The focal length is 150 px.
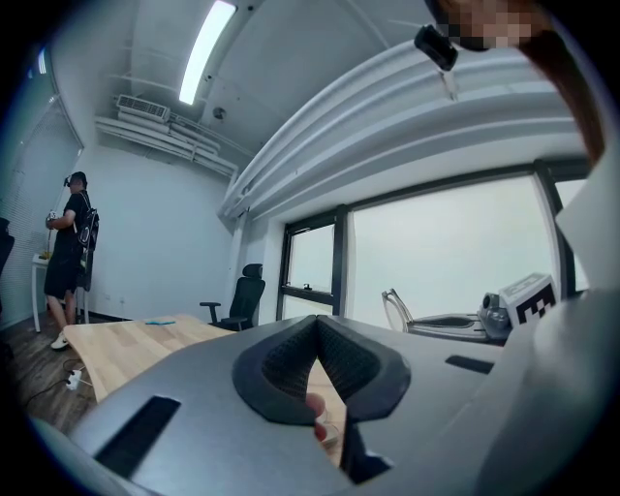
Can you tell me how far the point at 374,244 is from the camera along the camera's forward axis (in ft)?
3.858

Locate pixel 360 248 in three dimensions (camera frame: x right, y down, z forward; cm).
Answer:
(42.6, 1.8, 125.6)

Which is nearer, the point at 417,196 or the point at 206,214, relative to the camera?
the point at 417,196

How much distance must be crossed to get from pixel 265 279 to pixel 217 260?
115.1 centimetres

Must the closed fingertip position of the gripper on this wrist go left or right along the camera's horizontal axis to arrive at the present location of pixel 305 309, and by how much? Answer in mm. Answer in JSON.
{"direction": "left", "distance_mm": 85}

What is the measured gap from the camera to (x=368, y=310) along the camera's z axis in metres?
1.102

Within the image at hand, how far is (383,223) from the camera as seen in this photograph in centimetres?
115.0

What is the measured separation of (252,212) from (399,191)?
2.006 metres

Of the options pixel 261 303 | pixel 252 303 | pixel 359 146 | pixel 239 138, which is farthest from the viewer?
pixel 239 138

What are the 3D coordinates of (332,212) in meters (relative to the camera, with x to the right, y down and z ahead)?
(0.204, -0.344, 1.452)

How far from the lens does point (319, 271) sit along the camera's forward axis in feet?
4.941

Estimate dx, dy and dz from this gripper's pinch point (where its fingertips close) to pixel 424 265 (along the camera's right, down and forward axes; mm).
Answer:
(782, 84, 770)

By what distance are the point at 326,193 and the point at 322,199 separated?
0.106 metres

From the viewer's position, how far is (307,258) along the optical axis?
1.666 meters

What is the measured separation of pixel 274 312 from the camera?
68.00 inches

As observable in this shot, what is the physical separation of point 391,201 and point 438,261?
59.3 centimetres

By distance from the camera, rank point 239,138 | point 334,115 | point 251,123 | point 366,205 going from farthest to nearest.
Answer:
point 239,138, point 251,123, point 366,205, point 334,115

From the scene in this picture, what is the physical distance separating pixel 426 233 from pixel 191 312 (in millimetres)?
3058

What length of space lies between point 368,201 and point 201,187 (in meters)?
2.594

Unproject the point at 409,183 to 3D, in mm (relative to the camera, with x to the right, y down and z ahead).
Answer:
(716, -467, 921)

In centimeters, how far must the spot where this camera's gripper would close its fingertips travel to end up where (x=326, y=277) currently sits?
134.2

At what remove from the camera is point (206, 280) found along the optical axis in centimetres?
202.3

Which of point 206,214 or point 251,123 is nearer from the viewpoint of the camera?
point 251,123

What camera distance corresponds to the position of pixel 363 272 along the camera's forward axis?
1196 millimetres

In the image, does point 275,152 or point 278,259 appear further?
point 278,259

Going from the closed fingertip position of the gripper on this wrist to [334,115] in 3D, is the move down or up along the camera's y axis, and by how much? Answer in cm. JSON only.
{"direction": "up", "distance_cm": 91.1}

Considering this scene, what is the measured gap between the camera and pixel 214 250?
2.168 m
